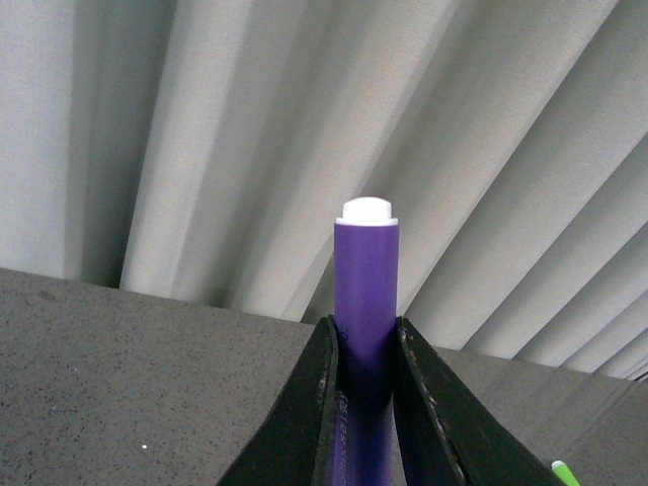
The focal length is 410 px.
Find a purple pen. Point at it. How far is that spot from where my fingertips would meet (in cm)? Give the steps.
Where the fingertips would meet: at (359, 334), depth ≈ 10.2 cm
Purple pen: at (366, 228), depth ≈ 8.6 cm
Forward = object depth - fingertip depth = 8.6 - 10.2 = -1.6 cm
Right of the fingertips ≈ 0.0 cm
Down from the fingertips ≈ -2.6 cm
Distance = sqrt(forward^2 + right^2 + down^2) = sqrt((-1.6)^2 + 0.0^2 + (-2.6)^2) = 3.1 cm
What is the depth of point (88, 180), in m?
0.356
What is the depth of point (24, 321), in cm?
33.5
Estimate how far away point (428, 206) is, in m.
0.432
